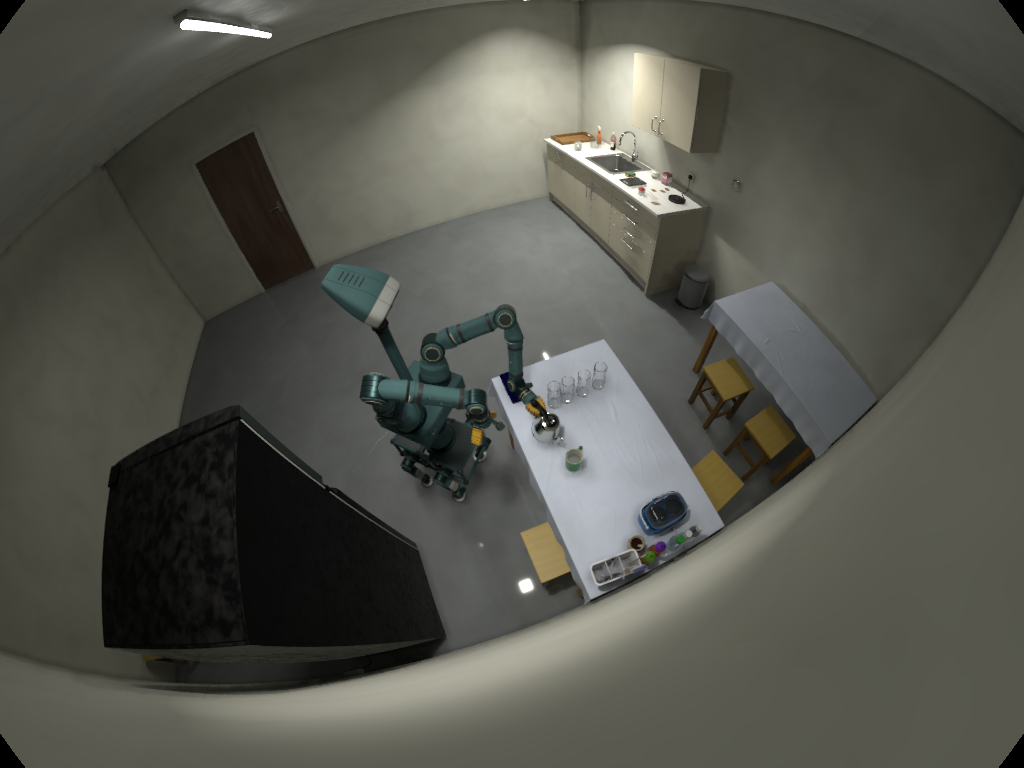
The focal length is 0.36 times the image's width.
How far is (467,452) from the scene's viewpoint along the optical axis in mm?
2041

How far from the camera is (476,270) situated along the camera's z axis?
12.440ft

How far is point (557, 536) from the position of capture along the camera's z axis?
1.588 meters

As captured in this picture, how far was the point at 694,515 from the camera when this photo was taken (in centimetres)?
147.0

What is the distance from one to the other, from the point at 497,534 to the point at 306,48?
4680 mm

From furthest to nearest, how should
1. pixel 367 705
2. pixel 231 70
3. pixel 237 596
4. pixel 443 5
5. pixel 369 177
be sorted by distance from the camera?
1. pixel 369 177
2. pixel 443 5
3. pixel 231 70
4. pixel 237 596
5. pixel 367 705

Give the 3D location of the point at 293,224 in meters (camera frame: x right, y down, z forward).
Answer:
(-2.622, -1.914, 3.672)

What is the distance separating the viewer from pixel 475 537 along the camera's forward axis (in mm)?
2229

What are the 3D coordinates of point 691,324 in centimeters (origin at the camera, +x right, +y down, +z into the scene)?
(164.2, -54.4, 312.2)

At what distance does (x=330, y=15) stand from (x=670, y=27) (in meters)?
2.652

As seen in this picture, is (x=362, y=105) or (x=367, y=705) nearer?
(x=367, y=705)

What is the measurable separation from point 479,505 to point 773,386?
2045 millimetres

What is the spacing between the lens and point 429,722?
122 mm

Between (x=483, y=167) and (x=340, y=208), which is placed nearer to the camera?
(x=340, y=208)

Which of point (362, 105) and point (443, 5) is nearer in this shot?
point (443, 5)

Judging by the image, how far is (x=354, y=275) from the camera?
119.7 centimetres

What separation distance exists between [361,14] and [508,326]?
2.782m

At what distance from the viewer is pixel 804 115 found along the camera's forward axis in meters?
1.426

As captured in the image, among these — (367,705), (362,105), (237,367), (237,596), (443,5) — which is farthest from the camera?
(237,367)

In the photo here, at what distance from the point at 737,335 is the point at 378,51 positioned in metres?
4.189

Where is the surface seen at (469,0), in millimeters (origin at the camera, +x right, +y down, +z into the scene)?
(-401, -3618, 2174)

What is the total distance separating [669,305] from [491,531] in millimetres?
2557

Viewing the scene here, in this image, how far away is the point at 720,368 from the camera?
7.545 ft
